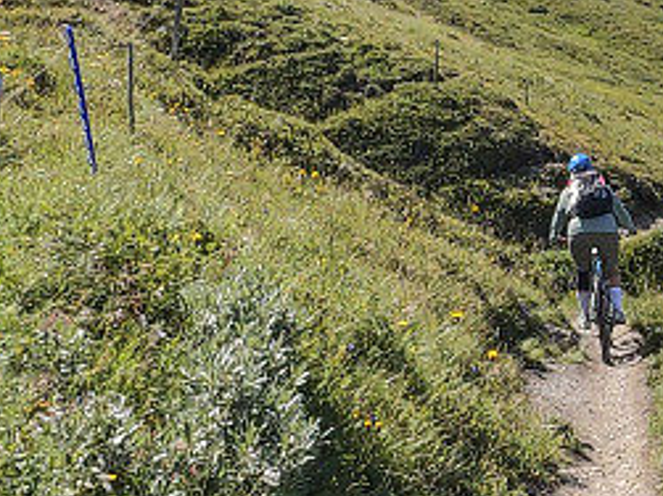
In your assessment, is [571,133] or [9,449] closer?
[9,449]

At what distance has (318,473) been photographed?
829cm

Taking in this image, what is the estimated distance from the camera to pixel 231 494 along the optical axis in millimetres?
7229

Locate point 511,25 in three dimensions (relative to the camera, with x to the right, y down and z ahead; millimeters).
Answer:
(13359, -16646, 69225)

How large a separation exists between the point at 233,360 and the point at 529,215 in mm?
15589

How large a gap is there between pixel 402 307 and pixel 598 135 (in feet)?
61.3

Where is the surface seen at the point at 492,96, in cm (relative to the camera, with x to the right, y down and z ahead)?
(488, -459, 2824)

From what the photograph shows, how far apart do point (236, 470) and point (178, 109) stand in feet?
52.1

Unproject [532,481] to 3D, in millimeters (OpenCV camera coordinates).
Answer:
(2385, 2778, 11060)

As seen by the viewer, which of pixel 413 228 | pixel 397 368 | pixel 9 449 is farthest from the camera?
pixel 413 228

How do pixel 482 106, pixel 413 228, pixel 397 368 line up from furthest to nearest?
1. pixel 482 106
2. pixel 413 228
3. pixel 397 368

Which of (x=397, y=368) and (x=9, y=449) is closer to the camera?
(x=9, y=449)

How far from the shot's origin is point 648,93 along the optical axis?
202 ft

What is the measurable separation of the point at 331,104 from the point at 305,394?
18.9 metres

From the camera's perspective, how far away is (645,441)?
39.7 feet

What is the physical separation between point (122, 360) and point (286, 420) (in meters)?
1.58

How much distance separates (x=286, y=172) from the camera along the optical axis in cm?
2014

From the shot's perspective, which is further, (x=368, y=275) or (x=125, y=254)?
(x=368, y=275)

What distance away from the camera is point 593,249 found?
16536mm

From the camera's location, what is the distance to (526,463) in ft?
36.6

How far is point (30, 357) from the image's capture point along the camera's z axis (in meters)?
8.33

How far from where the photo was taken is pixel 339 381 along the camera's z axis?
962 centimetres

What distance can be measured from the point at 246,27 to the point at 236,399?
77.7 feet
